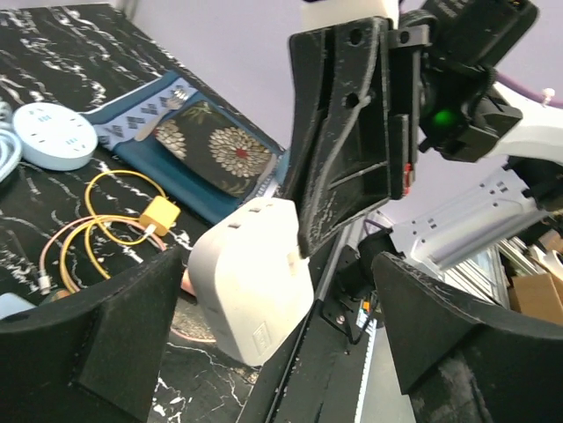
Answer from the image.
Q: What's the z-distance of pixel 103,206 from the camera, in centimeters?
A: Around 48 centimeters.
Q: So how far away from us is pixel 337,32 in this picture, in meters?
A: Around 0.18 meters.
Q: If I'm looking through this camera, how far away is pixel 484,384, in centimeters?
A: Around 7 centimeters.
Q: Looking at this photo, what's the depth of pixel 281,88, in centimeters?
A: Around 81 centimeters.
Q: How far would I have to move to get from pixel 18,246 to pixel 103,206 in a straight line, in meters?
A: Around 0.11 meters.
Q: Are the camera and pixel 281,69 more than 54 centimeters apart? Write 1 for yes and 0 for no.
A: 1
